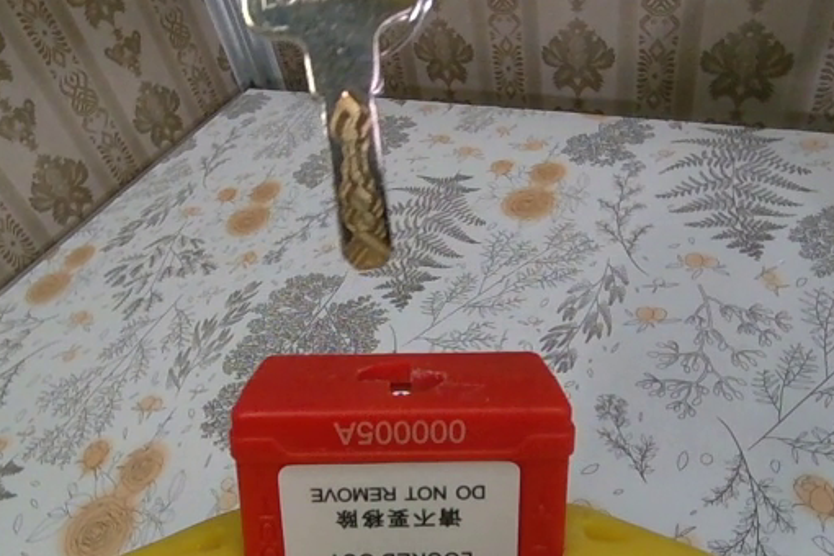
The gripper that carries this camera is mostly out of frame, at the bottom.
Of the two candidates, the key at pixel (352,112) and the red plastic lock block at pixel (401,473), the one nearest the TCP is the red plastic lock block.
